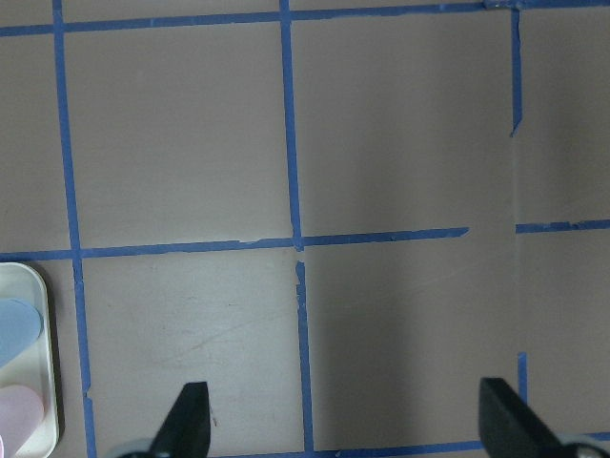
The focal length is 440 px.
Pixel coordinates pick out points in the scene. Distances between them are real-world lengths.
Between the spot at pixel (54, 403) and the spot at pixel (590, 423), the distance is 60 cm.
The spot at pixel (261, 102) and the spot at pixel (54, 138) are 22 cm apart.
Relative to the camera, the spot at pixel (590, 423) sits at a depth of 50 cm.
As the crow flies, the spot at pixel (427, 173) to the spot at pixel (223, 152) is 22 cm.
The distance between the camera and the spot at pixel (54, 403) comes out to 48 cm.
